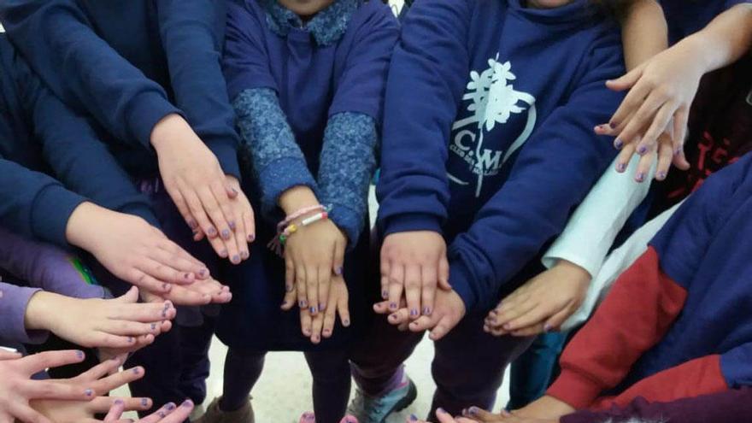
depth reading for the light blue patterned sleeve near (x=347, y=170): 1.23 metres
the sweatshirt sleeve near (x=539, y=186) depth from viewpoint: 1.18 metres
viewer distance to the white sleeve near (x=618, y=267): 1.22 metres
